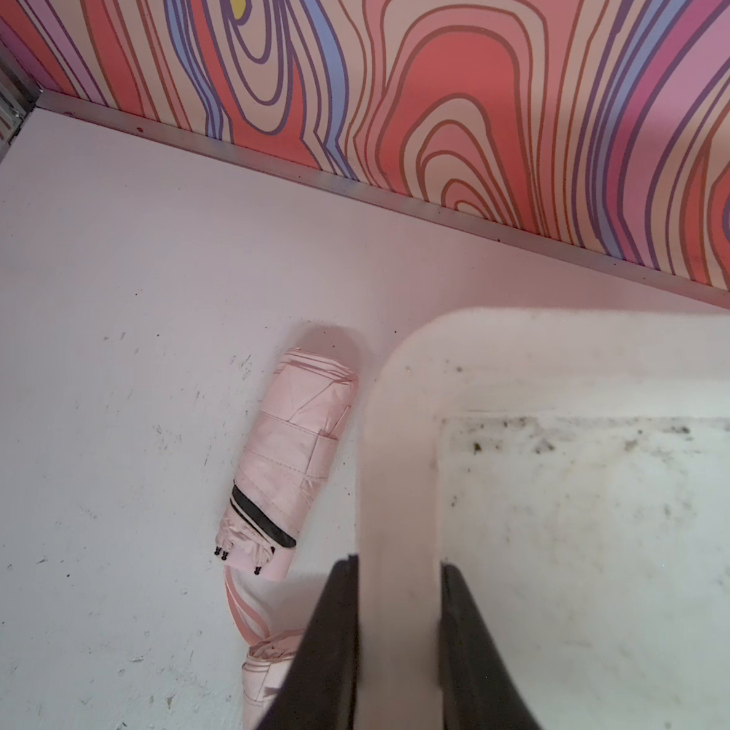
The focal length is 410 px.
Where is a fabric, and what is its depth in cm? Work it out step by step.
Location: (289, 451)
Endpoints: (244, 450), (326, 478)
Span in pixels = sqrt((326 - 244)^2 + (478 - 450)^2) = 87 px
Real span ≈ 6.4 cm
Depth = focal length * real span / span in pixels = 410 * 6.4 / 87 = 30.2 cm
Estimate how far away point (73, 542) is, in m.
0.309
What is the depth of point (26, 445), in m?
0.324
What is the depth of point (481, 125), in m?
0.347
